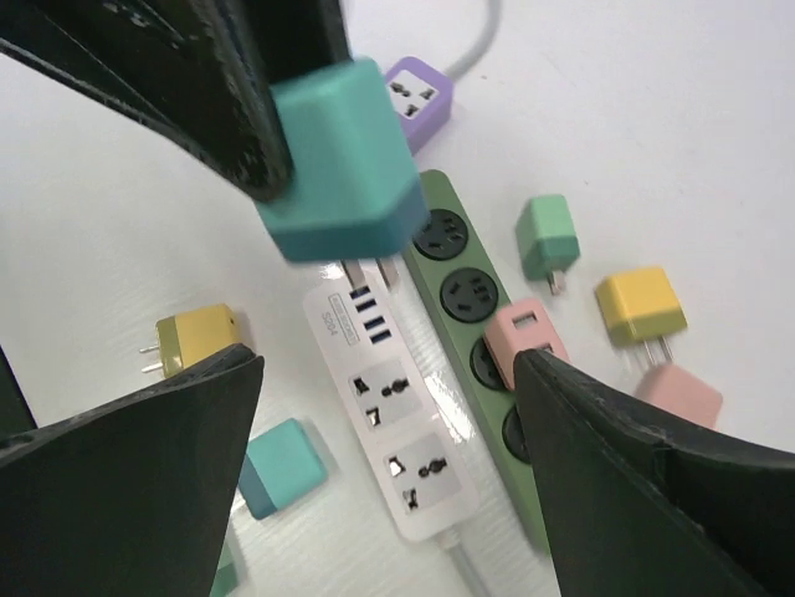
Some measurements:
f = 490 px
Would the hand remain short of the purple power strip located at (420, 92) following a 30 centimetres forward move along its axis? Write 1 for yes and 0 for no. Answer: 0
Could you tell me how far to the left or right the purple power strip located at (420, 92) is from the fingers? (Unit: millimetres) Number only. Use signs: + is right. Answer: +21
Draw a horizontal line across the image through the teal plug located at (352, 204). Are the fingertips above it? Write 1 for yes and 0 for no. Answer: 0
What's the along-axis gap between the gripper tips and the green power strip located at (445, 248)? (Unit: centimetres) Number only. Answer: 14
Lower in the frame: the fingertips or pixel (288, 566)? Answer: pixel (288, 566)
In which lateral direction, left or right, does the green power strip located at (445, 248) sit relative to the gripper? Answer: right
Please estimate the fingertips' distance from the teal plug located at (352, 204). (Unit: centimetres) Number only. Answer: 5
